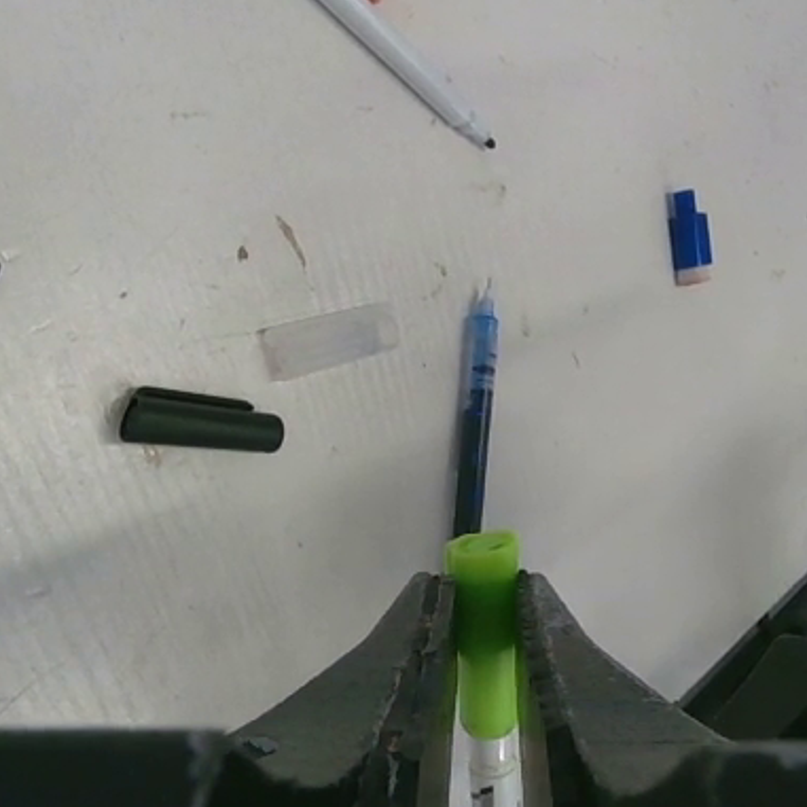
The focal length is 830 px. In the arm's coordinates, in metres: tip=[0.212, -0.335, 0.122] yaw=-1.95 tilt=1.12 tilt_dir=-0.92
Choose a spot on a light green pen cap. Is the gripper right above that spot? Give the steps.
Light green pen cap: pixel (483, 611)
Spot straight below the gripper: (209, 559)
Gap right in the picture: about -0.008 m (as if seen from straight overhead; perspective puts the point's pixel right of the landing spot)
Gap up in the picture: about -0.002 m
Picture right, in the arm's axes = (cos(yaw), sin(yaw)) = (cos(-1.95), sin(-1.95)) = (-0.370, -0.929)
Picture up, in the arm's axes = (-sin(yaw), cos(yaw)) = (0.929, -0.370)
Move = gap right * picture right + gap up * picture up = -0.008 * (-0.370, -0.929) + (-0.002) * (0.929, -0.370) = (0.001, 0.008) m
Goal = tip + move = (0.212, -0.335) + (0.001, 0.008) = (0.213, -0.327) m
Distance to move = sqrt(0.001^2 + 0.008^2) = 0.008 m
Lined up (within 0.02 m)? 0.008 < 0.02, so yes
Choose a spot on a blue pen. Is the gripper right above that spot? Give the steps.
Blue pen: pixel (477, 409)
Spot straight below the gripper: (209, 559)
Gap right in the picture: about 0.091 m
Gap up in the picture: about 0.046 m
Picture right, in the arm's axes = (cos(yaw), sin(yaw)) = (cos(-1.95), sin(-1.95)) = (-0.370, -0.929)
Picture up, in the arm's axes = (-sin(yaw), cos(yaw)) = (0.929, -0.370)
Move = gap right * picture right + gap up * picture up = 0.091 * (-0.370, -0.929) + 0.046 * (0.929, -0.370) = (0.009, -0.102) m
Goal = tip + move = (0.212, -0.335) + (0.009, -0.102) = (0.221, -0.437) m
Distance to move = sqrt(0.009^2 + (-0.102)^2) = 0.102 m
Lined up (within 0.02 m)? 0.102 >= 0.02, so no
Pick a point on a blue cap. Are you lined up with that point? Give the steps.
Blue cap: pixel (689, 231)
Spot straight below the gripper: (209, 559)
Gap right in the picture: about 0.211 m
Gap up in the picture: about 0.132 m
Picture right, in the arm's axes = (cos(yaw), sin(yaw)) = (cos(-1.95), sin(-1.95)) = (-0.370, -0.929)
Picture up, in the arm's axes = (-sin(yaw), cos(yaw)) = (0.929, -0.370)
Move = gap right * picture right + gap up * picture up = 0.211 * (-0.370, -0.929) + 0.132 * (0.929, -0.370) = (0.045, -0.245) m
Goal = tip + move = (0.212, -0.335) + (0.045, -0.245) = (0.257, -0.580) m
Distance to move = sqrt(0.045^2 + (-0.245)^2) = 0.249 m
Lined up (within 0.02 m)? 0.249 >= 0.02, so no
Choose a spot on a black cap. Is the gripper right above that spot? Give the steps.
Black cap: pixel (202, 422)
Spot straight below the gripper: (209, 559)
Gap right in the picture: about -0.008 m
Gap up in the picture: about 0.036 m
Picture right, in the arm's axes = (cos(yaw), sin(yaw)) = (cos(-1.95), sin(-1.95)) = (-0.370, -0.929)
Picture up, in the arm's axes = (-sin(yaw), cos(yaw)) = (0.929, -0.370)
Move = gap right * picture right + gap up * picture up = -0.008 * (-0.370, -0.929) + 0.036 * (0.929, -0.370) = (0.036, -0.006) m
Goal = tip + move = (0.212, -0.335) + (0.036, -0.006) = (0.248, -0.341) m
Distance to move = sqrt(0.036^2 + (-0.006)^2) = 0.036 m
Lined up (within 0.02 m)? 0.036 >= 0.02, so no
